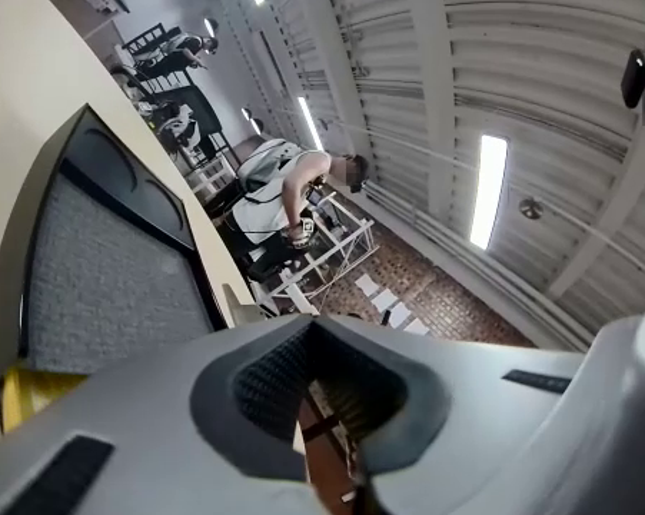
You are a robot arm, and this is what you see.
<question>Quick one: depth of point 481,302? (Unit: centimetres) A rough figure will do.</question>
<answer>235 centimetres or so.</answer>
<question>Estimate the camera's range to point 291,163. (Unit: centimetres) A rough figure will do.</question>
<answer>I'd estimate 112 centimetres.</answer>
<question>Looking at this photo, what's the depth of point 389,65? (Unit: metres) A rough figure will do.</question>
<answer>Its depth is about 1.73 metres.</answer>
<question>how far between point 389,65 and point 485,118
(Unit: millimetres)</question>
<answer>Around 1213 millimetres, point to point.</answer>
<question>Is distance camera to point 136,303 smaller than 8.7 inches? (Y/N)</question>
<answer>Y</answer>
